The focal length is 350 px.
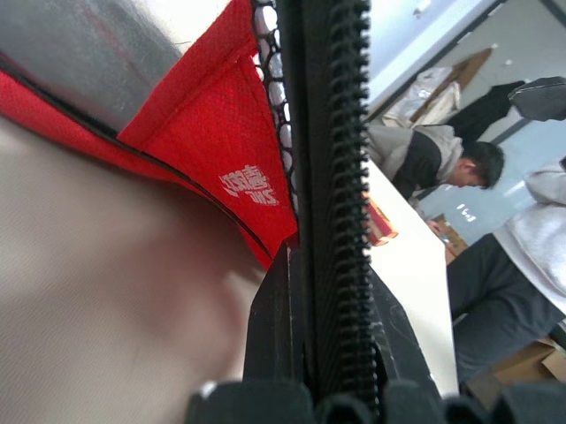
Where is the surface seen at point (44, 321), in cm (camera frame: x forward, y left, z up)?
(11.1, 7.7, -3.5)

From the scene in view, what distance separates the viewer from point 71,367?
109mm

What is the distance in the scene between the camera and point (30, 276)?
115mm

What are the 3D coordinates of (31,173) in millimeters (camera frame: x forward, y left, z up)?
(138, 101, 16)

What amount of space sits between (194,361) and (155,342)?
0.02 m

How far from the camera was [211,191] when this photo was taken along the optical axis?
0.16 meters

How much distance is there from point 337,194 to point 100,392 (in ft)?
0.34

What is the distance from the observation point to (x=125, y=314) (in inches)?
5.17

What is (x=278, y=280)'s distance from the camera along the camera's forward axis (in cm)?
7.8

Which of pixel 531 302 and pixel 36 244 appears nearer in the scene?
pixel 36 244

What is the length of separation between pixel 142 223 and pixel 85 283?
41 millimetres

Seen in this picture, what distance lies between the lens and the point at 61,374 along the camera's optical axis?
106 mm

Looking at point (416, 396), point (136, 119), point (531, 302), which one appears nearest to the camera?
point (416, 396)

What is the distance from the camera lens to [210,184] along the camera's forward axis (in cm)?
15.3

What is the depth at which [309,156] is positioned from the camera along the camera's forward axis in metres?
0.06

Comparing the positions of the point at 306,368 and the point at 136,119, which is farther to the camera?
the point at 136,119

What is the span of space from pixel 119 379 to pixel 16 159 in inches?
3.76

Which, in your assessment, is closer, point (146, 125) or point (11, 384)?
point (11, 384)

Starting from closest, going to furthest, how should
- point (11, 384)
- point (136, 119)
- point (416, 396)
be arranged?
point (416, 396)
point (11, 384)
point (136, 119)

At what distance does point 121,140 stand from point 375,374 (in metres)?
0.14

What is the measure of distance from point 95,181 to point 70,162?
13 mm

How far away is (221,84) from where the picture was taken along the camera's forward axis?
0.348 ft

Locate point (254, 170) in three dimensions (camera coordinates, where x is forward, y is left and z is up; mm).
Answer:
(127, 11, 15)
